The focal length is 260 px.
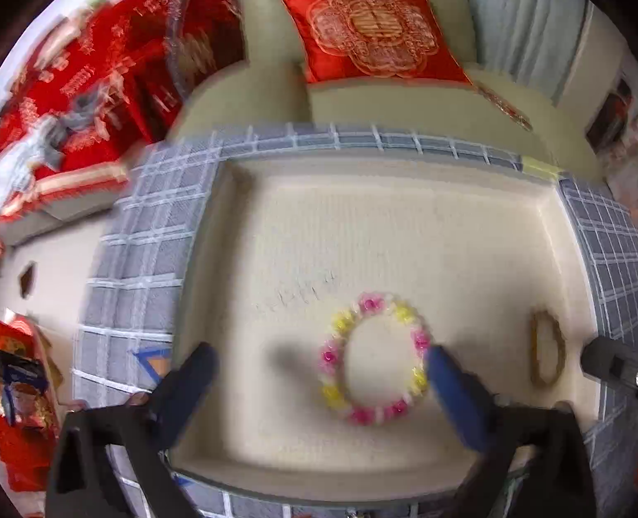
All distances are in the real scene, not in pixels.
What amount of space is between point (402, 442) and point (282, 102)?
49.6 centimetres

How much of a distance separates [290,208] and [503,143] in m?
0.431

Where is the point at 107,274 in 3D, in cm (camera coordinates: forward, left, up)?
(17.4, 19.4, -1.1)

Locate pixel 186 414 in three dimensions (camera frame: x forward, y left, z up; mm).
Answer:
(71, 49, -56)

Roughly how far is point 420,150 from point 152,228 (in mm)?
257

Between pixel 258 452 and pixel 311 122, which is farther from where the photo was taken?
pixel 311 122

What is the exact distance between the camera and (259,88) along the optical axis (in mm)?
410

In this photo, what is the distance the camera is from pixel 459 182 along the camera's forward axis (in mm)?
177

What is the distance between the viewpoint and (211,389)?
131 millimetres

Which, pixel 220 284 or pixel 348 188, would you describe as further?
pixel 348 188

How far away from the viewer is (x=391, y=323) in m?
0.142

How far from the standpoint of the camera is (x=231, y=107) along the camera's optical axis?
366mm

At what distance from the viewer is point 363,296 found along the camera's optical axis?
0.497 ft

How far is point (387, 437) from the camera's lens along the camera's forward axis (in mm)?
113

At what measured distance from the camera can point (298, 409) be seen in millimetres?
124

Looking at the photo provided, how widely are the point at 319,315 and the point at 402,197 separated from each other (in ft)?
0.360
